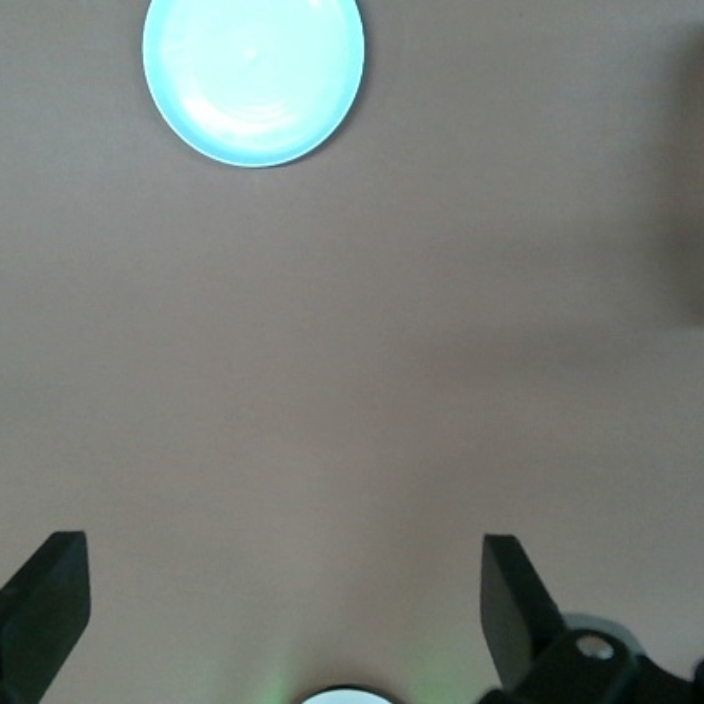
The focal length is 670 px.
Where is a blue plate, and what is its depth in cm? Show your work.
Location: (254, 49)
Endpoints: (142, 49), (364, 49)
Size in the image = 364 − 142 = 222 px
True size ≈ 18.6 cm
Distance = focal length × true size / size in the image = 670 × 18.6 / 222 = 56.1 cm
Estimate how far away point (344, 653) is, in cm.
68.6
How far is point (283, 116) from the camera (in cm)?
57.1
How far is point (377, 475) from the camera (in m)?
0.64
